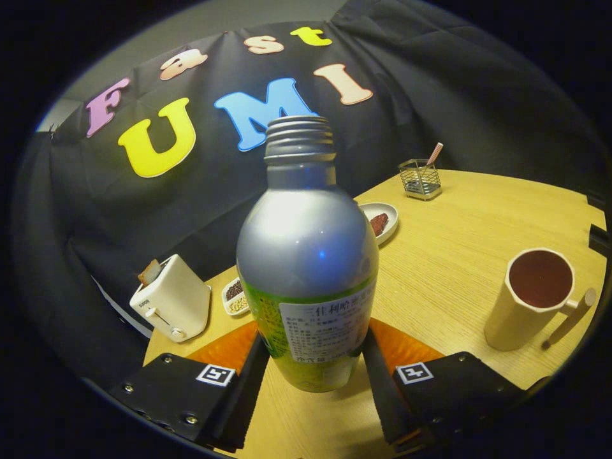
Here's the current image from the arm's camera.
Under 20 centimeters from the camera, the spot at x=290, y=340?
Yes
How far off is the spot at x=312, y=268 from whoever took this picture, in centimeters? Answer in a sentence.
The spot at x=312, y=268 is at a depth of 7.1 centimeters.
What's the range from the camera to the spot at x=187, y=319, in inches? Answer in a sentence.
The spot at x=187, y=319 sits 12.5 inches from the camera.
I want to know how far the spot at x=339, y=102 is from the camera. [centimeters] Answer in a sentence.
The estimated depth of the spot at x=339, y=102 from the camera is 68.2 centimeters.
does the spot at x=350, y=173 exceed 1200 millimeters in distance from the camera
No
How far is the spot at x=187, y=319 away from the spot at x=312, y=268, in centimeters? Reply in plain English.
Straight-line distance, the spot at x=187, y=319 to the spot at x=312, y=268: 39.1 centimeters.
